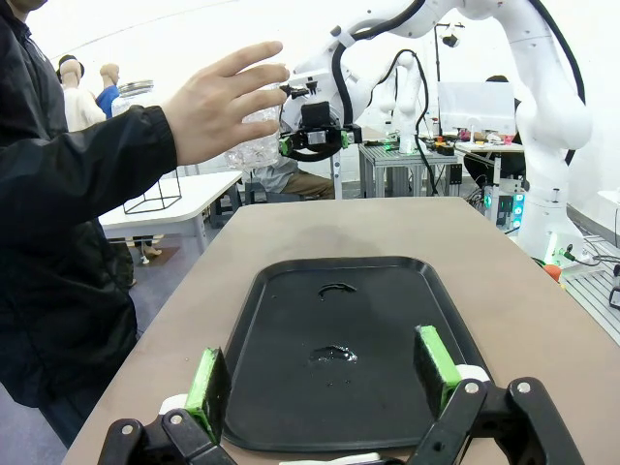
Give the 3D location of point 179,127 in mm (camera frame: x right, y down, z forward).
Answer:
(-122, -104, 302)

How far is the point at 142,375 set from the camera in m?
0.341

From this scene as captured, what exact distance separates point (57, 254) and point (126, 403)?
0.227 metres

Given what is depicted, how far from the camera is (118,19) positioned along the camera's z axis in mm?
3442

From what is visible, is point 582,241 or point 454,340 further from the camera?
point 582,241

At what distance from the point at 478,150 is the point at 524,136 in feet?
5.593

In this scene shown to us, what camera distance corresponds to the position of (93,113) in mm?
1872

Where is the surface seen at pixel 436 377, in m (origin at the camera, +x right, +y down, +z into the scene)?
(0.043, 0.047, 0.108)

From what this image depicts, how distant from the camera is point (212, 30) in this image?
353.1 cm

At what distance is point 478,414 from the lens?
3.27 inches

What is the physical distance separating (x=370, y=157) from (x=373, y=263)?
1938mm

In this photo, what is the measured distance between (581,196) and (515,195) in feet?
3.816

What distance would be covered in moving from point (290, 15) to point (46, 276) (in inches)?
159.00

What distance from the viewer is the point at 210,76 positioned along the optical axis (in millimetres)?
296

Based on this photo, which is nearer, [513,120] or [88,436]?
[88,436]

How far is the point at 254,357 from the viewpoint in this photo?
367 mm

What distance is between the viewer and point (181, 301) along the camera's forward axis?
48.8 cm

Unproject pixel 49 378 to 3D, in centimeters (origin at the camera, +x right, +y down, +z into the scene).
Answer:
(-37.2, 20.0, 37.3)

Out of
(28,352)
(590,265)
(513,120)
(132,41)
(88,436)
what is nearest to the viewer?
(88,436)

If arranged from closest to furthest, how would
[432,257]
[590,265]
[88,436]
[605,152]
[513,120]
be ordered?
1. [88,436]
2. [432,257]
3. [590,265]
4. [513,120]
5. [605,152]

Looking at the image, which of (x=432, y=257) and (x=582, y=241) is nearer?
(x=432, y=257)

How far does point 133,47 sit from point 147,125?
4.571 m

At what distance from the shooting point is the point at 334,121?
1.980 feet
